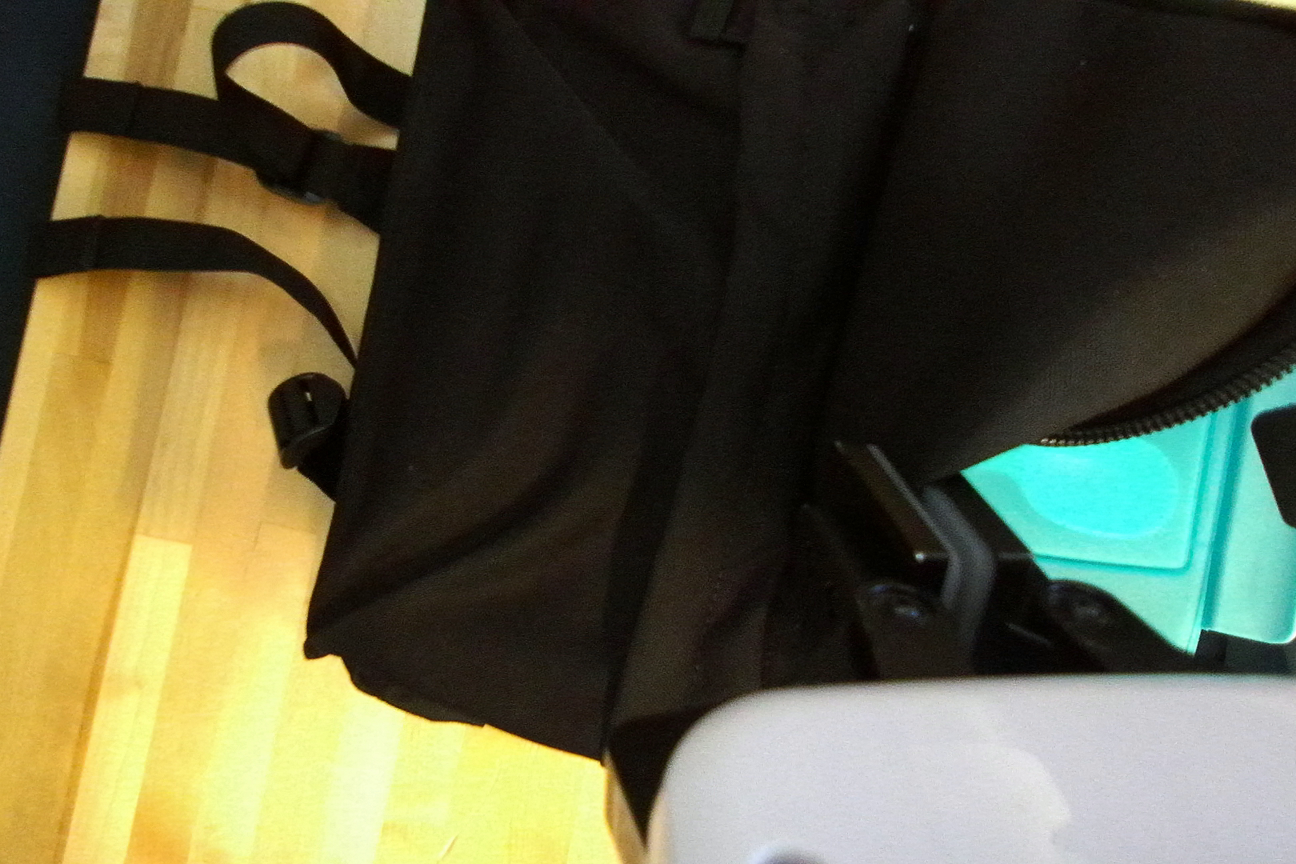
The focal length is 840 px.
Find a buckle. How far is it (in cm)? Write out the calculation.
Pixel: (307, 421)
Endpoints: (299, 374), (318, 448)
Span in pixels = √((318 − 299)² + (448 − 374)²) = 76 px
Physical span ≈ 3.0 cm
Distance from the camera = focal length × physical span ÷ span in pixels = 840 × 3.0 ÷ 76 = 33.2 cm
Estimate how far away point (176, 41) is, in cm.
39.0
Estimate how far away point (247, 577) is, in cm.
38.5
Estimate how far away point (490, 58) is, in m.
0.313
